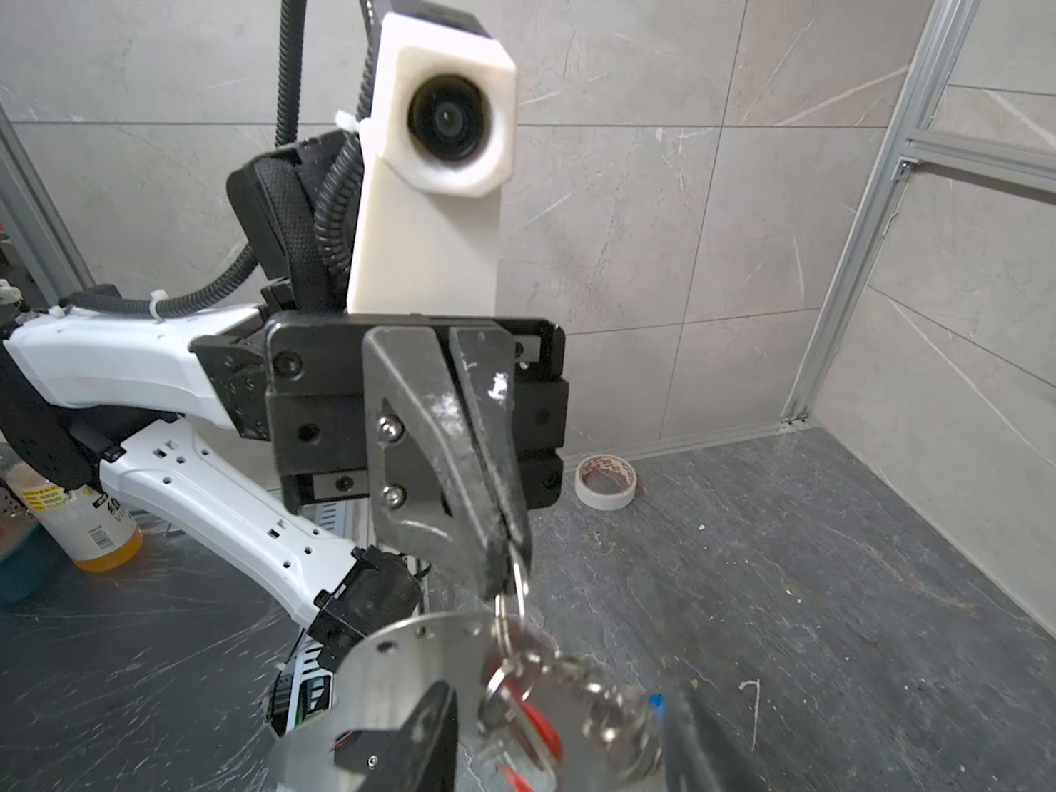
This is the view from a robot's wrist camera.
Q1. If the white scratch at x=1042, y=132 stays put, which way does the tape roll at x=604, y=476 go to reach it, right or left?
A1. Right.

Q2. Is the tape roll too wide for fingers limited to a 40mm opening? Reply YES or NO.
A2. YES.

